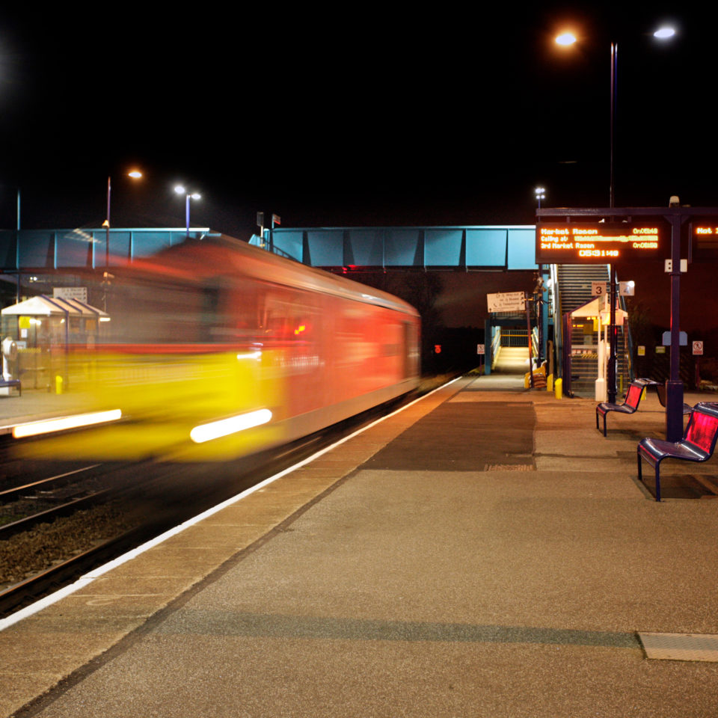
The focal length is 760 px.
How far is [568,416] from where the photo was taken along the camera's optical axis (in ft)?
56.1

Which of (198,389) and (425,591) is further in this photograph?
(198,389)

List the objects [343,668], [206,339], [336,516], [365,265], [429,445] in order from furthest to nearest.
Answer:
[365,265] → [429,445] → [206,339] → [336,516] → [343,668]

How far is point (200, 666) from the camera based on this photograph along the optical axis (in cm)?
375

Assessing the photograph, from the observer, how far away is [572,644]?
4.03m

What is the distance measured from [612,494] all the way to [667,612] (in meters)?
3.60

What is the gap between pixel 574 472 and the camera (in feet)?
30.9

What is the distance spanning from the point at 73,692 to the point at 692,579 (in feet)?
12.9

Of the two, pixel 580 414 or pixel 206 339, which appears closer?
pixel 206 339

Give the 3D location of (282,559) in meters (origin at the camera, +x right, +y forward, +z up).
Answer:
(-0.57, 5.67, -1.50)

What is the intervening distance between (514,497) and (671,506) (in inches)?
59.5

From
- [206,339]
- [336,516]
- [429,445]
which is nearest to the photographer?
[336,516]

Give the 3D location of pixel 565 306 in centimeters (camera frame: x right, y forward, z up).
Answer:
(917, 3359, 234)

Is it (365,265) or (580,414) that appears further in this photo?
(365,265)

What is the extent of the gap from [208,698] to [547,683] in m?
1.57

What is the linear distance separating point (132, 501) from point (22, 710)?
250 inches

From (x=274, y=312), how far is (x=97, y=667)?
6.87m

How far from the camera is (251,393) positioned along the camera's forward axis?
9.68 metres

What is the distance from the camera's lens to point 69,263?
3741 cm

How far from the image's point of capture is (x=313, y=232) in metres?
36.0

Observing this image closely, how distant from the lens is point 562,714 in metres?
3.26

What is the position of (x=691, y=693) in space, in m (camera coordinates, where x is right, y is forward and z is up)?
(1.52, 3.46, -1.53)

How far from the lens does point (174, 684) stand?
3.55 m
